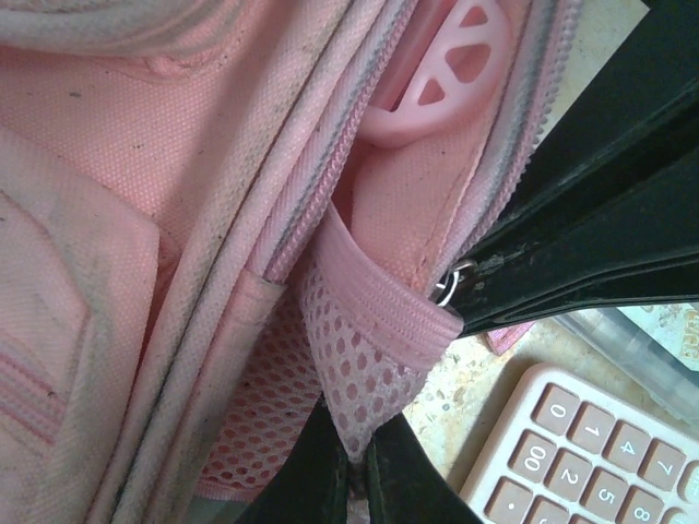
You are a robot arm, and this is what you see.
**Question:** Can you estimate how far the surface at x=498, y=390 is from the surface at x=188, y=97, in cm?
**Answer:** 16.4 cm

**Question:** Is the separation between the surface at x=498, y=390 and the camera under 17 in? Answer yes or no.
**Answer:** yes

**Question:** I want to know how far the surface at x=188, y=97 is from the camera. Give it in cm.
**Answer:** 9.2 cm

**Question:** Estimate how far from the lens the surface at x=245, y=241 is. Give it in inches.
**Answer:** 3.2 in

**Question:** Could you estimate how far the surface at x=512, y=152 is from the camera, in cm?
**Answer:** 7.5 cm

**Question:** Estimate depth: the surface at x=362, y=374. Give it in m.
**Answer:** 0.078 m

